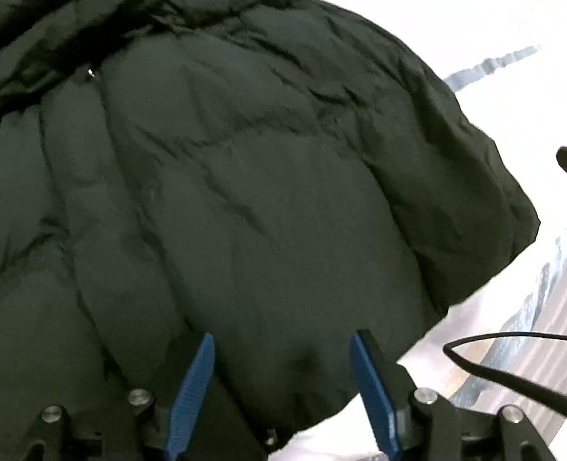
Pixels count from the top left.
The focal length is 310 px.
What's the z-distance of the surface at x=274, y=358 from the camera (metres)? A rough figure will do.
0.16 metres
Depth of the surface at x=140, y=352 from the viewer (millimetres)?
142 millimetres
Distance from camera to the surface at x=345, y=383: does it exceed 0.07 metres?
yep
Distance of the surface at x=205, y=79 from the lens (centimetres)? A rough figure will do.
19 centimetres
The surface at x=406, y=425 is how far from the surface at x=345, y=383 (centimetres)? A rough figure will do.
12 centimetres
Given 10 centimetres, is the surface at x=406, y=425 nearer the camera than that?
yep
